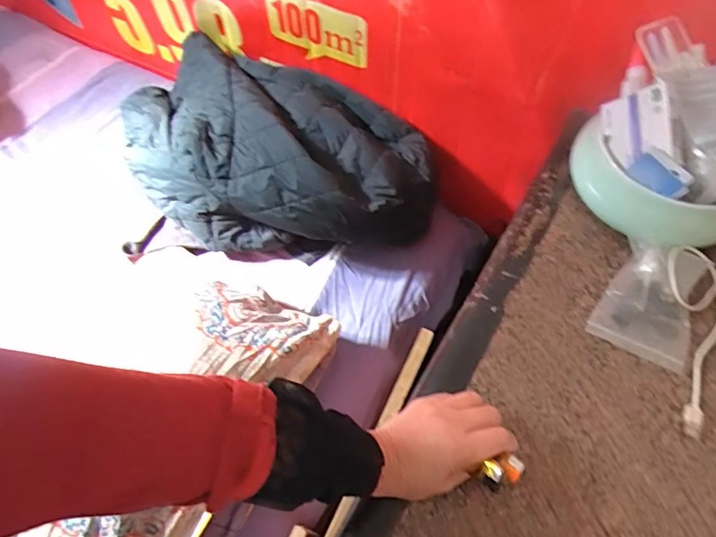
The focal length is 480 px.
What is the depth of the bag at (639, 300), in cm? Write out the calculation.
Edges: (685, 250), (639, 357)
Real size ≈ 12.8 cm
Apparent size = sqrt((685 - 639)^2 + (357 - 250)^2) = 116 px
Distance = focal length * real size / apparent size = 480 * 12.8 / 116 = 53.0 cm
